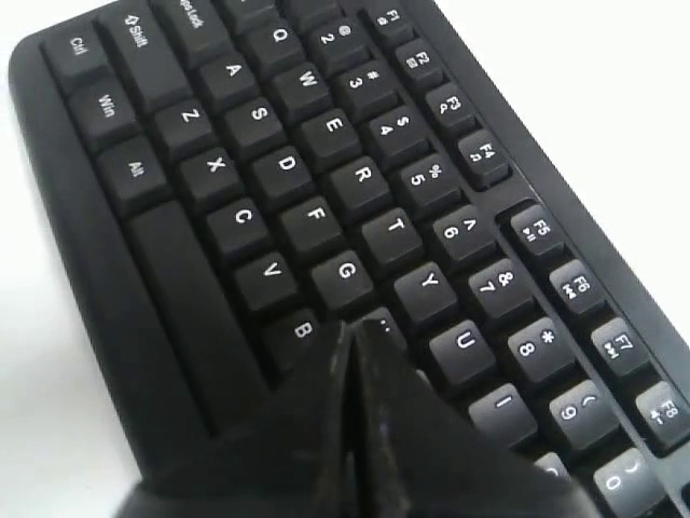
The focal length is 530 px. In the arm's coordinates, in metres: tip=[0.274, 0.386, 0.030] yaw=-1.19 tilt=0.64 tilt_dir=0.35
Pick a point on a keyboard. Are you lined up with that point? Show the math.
Keyboard: pixel (262, 169)
Going straight down, the gripper lands at: (346, 388)
Error right in the picture ≈ -0.026 m
Error up in the picture ≈ 0.061 m
Picture right, in the arm's axes = (cos(yaw), sin(yaw)) = (cos(-1.19), sin(-1.19)) = (0.372, -0.928)
Picture up, in the arm's axes = (-sin(yaw), cos(yaw)) = (0.928, 0.372)
Move = error right * picture right + error up * picture up = -0.026 * (0.372, -0.928) + 0.061 * (0.928, 0.372) = (0.047, 0.047) m
Goal = tip + move = (0.274, 0.386) + (0.047, 0.047) = (0.321, 0.433) m
Length of the move = sqrt(0.047^2 + 0.047^2) = 0.066 m
Lined up (within 0.02 m)? 0.066 >= 0.02, so no
